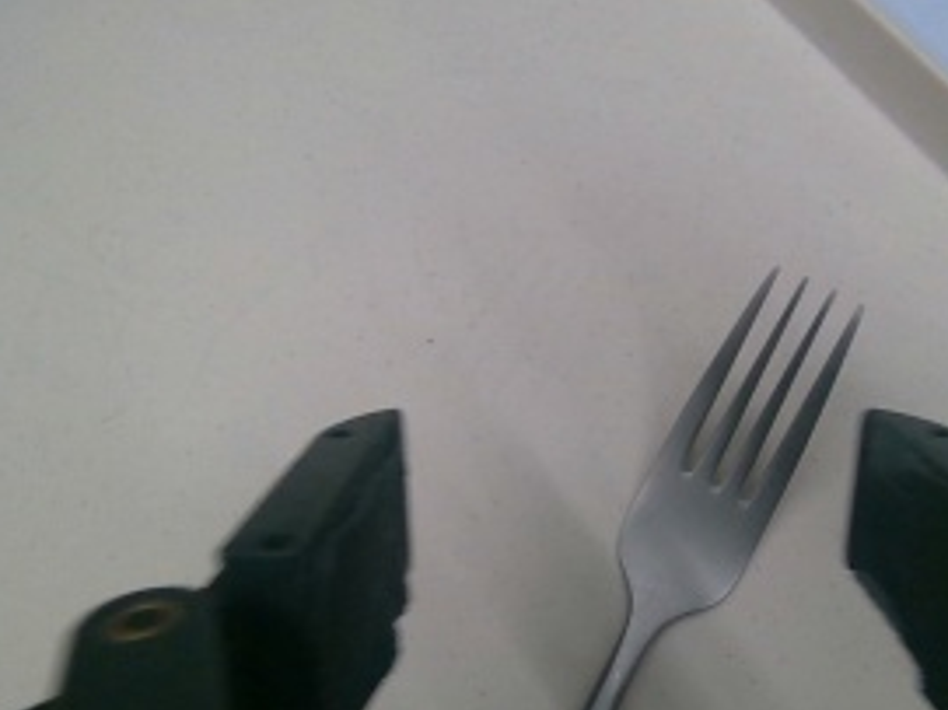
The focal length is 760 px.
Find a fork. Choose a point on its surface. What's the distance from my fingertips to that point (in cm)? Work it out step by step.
Where the fingertips would meet: at (622, 460), depth ~ 11.2 cm
Fork: at (704, 505), depth ~ 14.9 cm
Forward = object depth - fingertip depth = 14.9 - 11.2 = 3.7 cm
Right of the fingertips ~ 1.9 cm
Down from the fingertips ~ 1.1 cm
Total distance = sqrt(forward**2 + right**2 + down**2) = sqrt(3.7**2 + 1.9**2 + 1.1**2) = 4.3 cm
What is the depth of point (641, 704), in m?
0.138
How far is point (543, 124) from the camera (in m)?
0.179
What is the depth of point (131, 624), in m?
0.065
